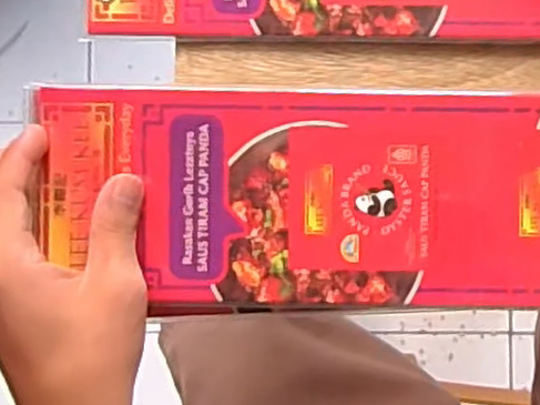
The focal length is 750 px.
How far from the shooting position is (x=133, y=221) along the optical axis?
0.396 metres

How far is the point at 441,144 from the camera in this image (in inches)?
14.84

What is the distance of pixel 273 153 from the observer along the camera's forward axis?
15.54 inches

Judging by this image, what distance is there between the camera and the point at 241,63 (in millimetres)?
434

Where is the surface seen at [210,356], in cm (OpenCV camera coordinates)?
(-4.0, 11.0, 55.3)

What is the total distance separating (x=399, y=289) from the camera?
379mm

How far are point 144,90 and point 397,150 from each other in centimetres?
13.4

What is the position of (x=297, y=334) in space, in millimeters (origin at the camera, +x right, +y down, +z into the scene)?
(22, 97, 553)

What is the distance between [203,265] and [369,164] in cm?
10.0

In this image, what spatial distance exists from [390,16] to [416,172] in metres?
0.093

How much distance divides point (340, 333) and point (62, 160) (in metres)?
0.252

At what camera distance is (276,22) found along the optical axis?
425mm

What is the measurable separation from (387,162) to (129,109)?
13.6 centimetres

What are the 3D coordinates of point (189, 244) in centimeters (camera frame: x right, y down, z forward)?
(-3.9, 2.2, 40.1)

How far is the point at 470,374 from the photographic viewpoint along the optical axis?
3.481 ft

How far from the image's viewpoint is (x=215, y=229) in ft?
1.311

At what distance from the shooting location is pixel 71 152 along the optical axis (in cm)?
41.5
